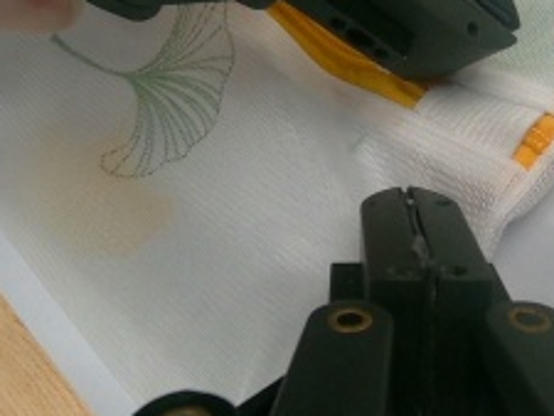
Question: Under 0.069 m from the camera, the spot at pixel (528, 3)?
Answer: no

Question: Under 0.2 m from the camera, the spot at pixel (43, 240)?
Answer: yes

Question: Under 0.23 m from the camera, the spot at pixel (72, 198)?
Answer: yes

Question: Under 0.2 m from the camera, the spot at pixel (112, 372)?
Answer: yes

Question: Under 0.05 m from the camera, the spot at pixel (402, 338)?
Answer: no

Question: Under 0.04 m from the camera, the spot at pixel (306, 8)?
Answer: no

